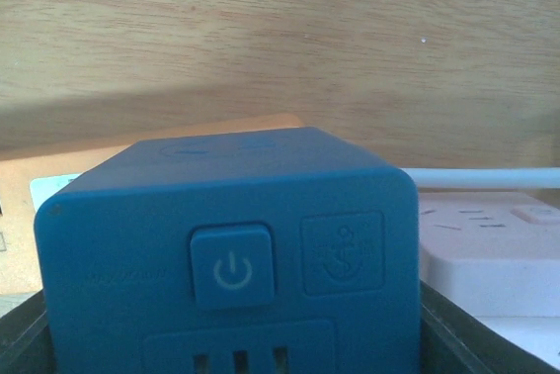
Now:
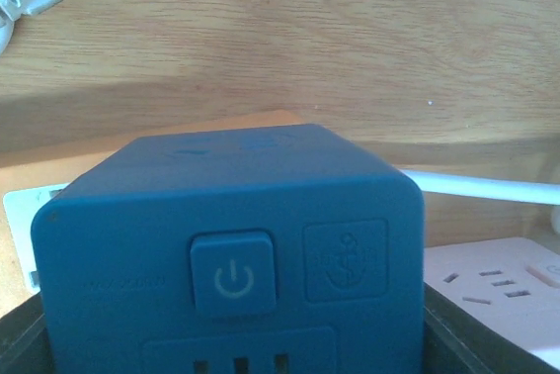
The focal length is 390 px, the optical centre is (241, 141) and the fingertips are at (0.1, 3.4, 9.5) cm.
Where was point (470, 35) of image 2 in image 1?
out of view
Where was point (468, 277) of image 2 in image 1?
[447, 213]
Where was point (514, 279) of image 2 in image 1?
[493, 216]
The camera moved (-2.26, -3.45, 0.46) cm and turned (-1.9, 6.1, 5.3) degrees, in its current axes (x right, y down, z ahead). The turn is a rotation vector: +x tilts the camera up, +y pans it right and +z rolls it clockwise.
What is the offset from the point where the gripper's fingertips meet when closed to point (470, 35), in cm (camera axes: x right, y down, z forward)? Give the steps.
Same point in image 1: out of view, so can't triangulate
Estimated depth: about 14.4 cm
Right of the camera: about 8.6 cm
Down from the camera: about -4.0 cm
From the fingertips = (right, down, depth) - fingertips = (8.6, -4.0, 14.4) - (0.1, 3.4, 9.5) = (8.5, -7.4, 4.9) cm
If I closed now, would that point be between the fingertips? no
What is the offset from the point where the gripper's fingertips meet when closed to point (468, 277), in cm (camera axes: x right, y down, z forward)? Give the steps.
Same point in image 1: (447, 213)
Lens distortion: small
Without the rotation = (447, 213) rotated by (1.9, -6.1, -5.3) degrees = (401, 180)
Parallax in y = 180 - 277 = -97 px
Pixels from centre = 180 - 141 = 39 px
Depth = (focal length * move down - pixels from centre * move ahead) / parallax = (390 * (-3.45) - 39 * 0.46) / (-97) = (-1345.5 - 17.94) / (-97) = -1363.44 / (-97) = 14.1 cm
Right of the camera = (x - centre x) * depth / focal length = (468 - 241) * 14.1 / 390 = 8.2 cm
Down from the camera = (y - centre y) * depth / focal length = (277 - 141) * 14.1 / 390 = 4.9 cm
From the fingertips = (right, down, depth) - fingertips = (8.2, 4.9, 14.1) - (0.1, 3.4, 9.5) = (8.1, 1.5, 4.6) cm
If I closed now, would that point be between the fingertips? no
